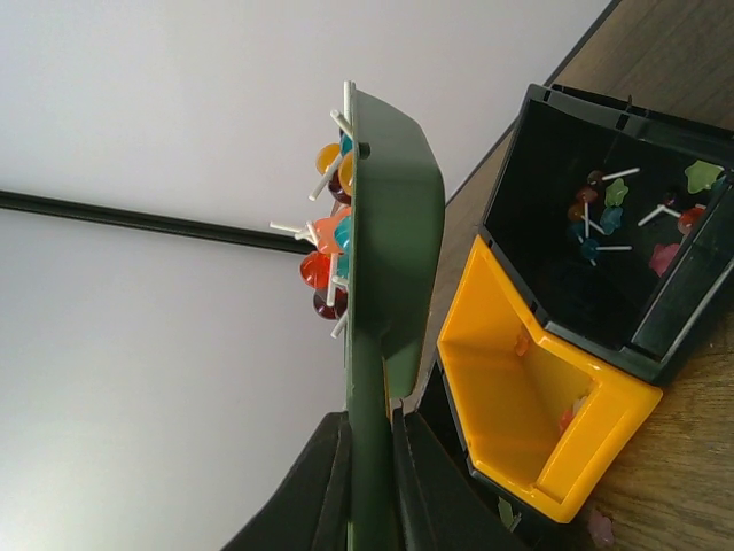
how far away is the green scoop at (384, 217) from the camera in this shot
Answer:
Somewhere near 10.9 centimeters.
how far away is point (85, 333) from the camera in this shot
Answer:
Somewhere near 85.5 centimeters.
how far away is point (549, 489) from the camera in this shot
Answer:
Somewhere near 28.6 centimeters.
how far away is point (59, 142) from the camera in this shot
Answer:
Somewhere near 69.8 centimeters.
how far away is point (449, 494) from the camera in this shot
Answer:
Somewhere near 6.0 centimeters.
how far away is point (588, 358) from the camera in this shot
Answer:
Somewhere near 24.7 centimeters.
